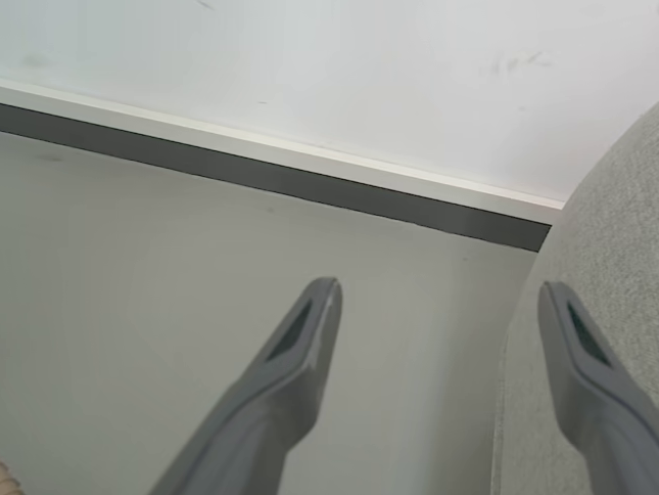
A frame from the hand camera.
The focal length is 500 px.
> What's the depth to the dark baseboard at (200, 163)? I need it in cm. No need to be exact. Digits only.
60
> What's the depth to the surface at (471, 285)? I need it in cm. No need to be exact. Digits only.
50
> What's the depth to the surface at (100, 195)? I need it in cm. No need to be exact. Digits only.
57
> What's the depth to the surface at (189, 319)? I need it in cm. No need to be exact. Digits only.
46
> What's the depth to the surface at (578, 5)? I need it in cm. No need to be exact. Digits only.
38
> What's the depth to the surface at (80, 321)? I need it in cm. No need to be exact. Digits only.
46
